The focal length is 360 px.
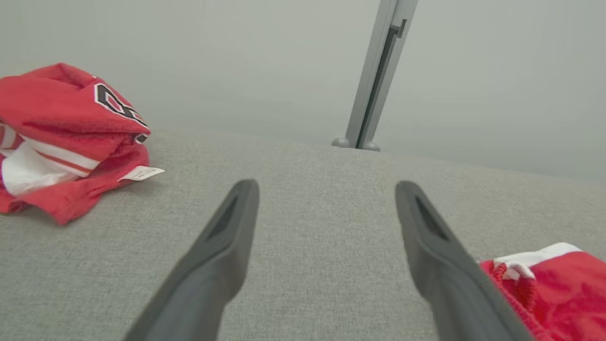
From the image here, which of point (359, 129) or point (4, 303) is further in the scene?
point (359, 129)

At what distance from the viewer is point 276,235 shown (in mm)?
297

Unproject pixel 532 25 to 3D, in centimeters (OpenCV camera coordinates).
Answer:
(44.5, -28.3, 64.7)

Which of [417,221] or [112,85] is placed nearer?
[417,221]

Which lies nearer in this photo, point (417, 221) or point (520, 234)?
point (417, 221)

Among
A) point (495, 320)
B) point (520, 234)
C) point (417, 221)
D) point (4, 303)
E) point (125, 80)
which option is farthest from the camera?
point (125, 80)

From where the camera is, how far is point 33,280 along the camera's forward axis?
23.8cm

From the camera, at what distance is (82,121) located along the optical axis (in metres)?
0.290

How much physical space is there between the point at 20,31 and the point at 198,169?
21.25 inches

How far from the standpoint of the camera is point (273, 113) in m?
0.742

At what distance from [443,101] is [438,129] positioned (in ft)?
0.220

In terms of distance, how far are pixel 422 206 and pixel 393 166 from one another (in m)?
0.356

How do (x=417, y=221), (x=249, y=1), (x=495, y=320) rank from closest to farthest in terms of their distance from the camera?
(x=495, y=320), (x=417, y=221), (x=249, y=1)

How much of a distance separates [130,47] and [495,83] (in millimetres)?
714

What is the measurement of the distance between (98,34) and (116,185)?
0.471m

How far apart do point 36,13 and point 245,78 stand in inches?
14.31

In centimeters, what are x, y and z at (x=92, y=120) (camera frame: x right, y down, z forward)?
(-16.4, -3.9, 29.4)

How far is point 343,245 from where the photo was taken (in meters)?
0.297

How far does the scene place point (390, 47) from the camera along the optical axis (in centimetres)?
68.5

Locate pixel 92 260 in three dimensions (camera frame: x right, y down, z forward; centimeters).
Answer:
(-14.2, 6.1, 25.6)

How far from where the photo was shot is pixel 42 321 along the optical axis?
0.710 feet

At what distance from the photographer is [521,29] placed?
0.652 m

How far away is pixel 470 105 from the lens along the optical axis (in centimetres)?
73.5
